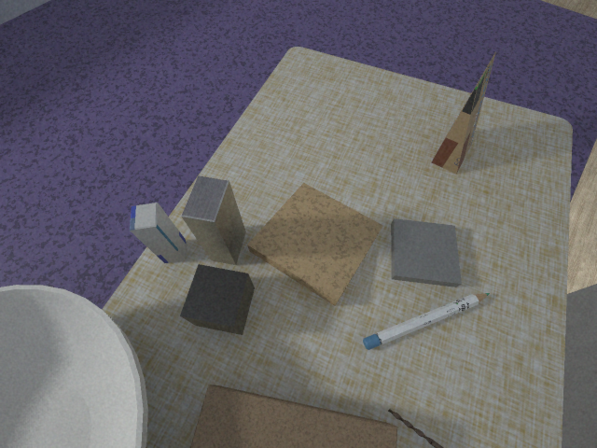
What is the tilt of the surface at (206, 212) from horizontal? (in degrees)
0 deg
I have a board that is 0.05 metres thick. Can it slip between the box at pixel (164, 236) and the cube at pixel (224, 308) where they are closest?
no
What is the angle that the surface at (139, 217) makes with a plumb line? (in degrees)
90 deg
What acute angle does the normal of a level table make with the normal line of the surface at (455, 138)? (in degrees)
90 deg
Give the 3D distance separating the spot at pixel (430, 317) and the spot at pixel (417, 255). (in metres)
0.05 metres
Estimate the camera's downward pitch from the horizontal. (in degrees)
62 deg
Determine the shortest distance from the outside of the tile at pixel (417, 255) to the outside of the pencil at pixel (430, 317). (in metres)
0.01 metres
